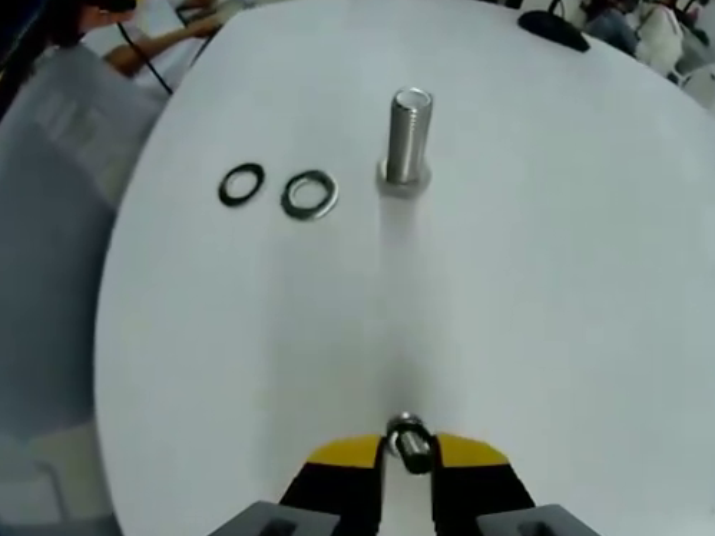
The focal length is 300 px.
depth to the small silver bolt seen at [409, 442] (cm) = 10.9
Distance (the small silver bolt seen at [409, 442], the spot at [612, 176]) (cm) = 25.5
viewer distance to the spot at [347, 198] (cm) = 17.9
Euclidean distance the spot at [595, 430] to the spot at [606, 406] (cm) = 1.7
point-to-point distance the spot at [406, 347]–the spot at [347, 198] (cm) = 9.3
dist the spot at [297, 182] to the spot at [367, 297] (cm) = 8.6
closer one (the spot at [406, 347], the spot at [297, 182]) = spot at [406, 347]
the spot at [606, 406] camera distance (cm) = 12.5
